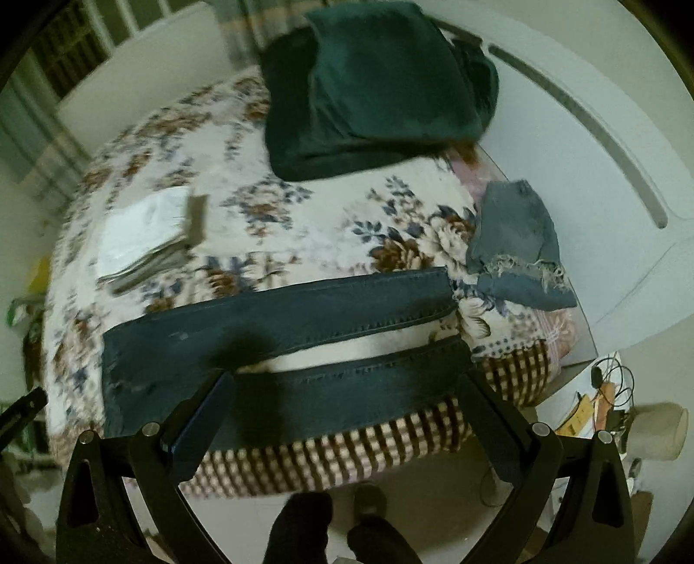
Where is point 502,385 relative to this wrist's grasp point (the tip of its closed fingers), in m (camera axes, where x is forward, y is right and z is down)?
(0.265, 0.280, 0.130)

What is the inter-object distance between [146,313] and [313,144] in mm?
537

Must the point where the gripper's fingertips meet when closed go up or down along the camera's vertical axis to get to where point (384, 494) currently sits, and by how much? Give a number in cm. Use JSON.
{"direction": "down", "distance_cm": 65.6}

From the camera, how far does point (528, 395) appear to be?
1.277 feet

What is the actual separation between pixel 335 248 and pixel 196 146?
0.642 metres

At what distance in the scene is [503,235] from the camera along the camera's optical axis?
0.479 m

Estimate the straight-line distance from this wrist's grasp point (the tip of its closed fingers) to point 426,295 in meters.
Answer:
0.365

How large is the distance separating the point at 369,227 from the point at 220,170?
463 millimetres

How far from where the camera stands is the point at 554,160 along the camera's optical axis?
0.452 metres

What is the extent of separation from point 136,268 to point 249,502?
2.917ft

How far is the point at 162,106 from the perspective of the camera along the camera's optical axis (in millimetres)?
886

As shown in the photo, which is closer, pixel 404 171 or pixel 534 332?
pixel 534 332

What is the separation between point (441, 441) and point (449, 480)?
0.582 metres

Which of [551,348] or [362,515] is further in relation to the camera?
[362,515]

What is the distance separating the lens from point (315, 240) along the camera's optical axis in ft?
1.740

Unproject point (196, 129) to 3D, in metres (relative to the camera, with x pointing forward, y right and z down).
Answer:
(0.725, -0.547, -0.593)

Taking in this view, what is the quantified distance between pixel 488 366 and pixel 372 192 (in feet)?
1.428

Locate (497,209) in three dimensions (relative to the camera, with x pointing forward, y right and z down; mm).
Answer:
(521, 351, -190)

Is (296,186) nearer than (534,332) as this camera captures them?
No

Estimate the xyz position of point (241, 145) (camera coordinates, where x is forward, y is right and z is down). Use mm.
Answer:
(659, -309, -433)

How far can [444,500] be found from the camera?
2.220ft

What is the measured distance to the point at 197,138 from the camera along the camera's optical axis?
0.701 meters

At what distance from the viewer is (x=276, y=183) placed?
594 millimetres

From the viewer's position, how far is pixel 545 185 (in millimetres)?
515

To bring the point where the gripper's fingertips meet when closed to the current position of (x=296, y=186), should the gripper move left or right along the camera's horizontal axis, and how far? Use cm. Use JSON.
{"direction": "left", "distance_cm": 11.6}
